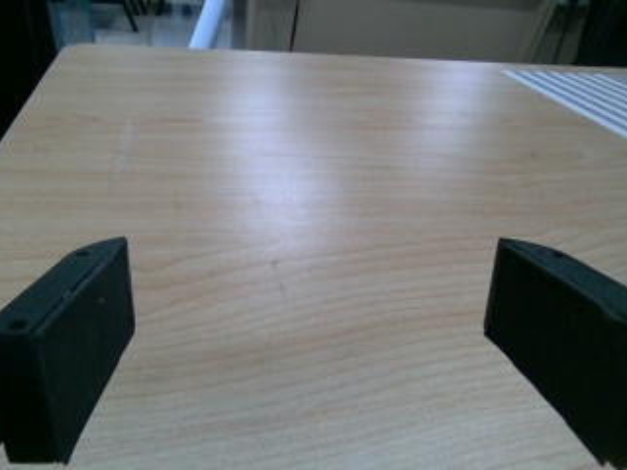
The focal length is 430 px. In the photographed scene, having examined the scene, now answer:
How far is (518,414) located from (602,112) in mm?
409

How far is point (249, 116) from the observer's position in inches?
12.77

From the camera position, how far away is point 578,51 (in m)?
1.461

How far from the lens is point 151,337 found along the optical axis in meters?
0.155

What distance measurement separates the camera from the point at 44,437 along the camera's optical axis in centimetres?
6.2

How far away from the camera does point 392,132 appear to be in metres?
0.339

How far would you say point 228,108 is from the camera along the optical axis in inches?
13.09

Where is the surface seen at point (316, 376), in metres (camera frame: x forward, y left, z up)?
(0.154, -0.001, -0.051)

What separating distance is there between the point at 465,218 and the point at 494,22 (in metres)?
1.729

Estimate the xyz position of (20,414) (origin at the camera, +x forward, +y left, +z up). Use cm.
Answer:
(6.0, 4.4, -2.7)

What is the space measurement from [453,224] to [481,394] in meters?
0.109

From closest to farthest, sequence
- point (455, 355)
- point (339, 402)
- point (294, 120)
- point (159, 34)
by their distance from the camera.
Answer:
point (339, 402) → point (455, 355) → point (294, 120) → point (159, 34)

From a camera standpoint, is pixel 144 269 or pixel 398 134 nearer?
pixel 144 269

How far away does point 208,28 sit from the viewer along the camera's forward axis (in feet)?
5.540

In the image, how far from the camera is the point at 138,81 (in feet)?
1.153

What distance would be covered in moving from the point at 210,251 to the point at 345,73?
12.44 inches

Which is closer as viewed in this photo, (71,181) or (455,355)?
(455,355)

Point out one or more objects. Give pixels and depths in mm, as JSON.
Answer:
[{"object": "striped placemat", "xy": [610, 93], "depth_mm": 512}]
